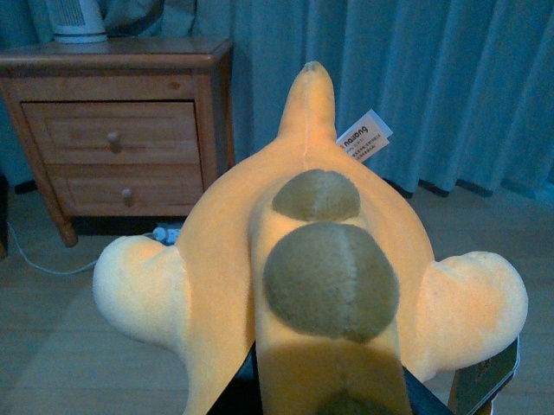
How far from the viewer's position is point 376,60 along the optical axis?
3.388 ft

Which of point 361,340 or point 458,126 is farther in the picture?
point 458,126

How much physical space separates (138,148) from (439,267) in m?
0.780

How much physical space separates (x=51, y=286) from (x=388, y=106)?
1078 mm

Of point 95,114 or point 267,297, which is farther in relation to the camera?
point 95,114

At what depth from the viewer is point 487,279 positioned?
0.445ft

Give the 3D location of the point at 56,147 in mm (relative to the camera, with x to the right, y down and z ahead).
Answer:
(-514, -149, 795)

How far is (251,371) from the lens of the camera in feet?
0.234

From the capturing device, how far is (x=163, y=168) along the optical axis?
0.819 metres

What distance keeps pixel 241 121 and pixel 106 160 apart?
0.475 meters

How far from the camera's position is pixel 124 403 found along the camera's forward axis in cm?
61.5

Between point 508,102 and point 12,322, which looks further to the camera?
point 508,102

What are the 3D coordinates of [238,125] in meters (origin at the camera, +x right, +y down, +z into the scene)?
(-0.130, -0.287, 1.156)

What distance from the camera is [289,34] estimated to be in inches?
39.79

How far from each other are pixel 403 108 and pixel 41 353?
45.85 inches

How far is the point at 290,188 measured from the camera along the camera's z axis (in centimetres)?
8.0

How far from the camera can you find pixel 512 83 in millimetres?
1040
